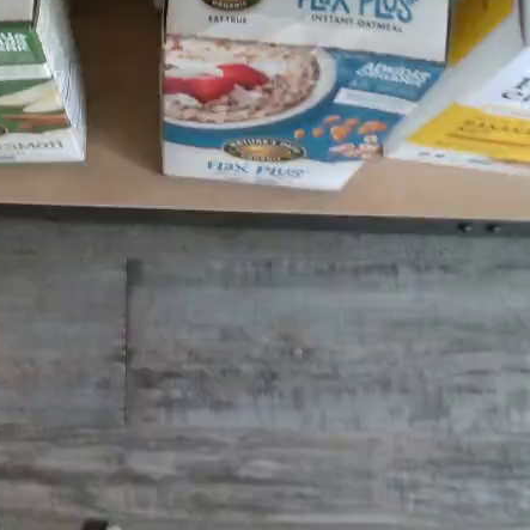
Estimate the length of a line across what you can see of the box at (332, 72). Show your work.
Real size ≈ 12.4 cm
Edges: (163, 72), (439, 72)
Size in the image = 439 - 163 = 276 px
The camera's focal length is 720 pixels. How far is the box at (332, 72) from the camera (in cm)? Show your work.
Depth = focal length × real size / size in the image = 720 × 12.4 / 276 = 32.3 cm
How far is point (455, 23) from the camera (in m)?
0.38
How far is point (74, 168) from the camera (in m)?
0.52
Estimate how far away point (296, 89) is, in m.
0.35
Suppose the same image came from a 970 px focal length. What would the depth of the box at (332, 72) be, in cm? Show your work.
Depth = focal length × real size / size in the image = 970 × 12.4 / 276 = 43.6 cm
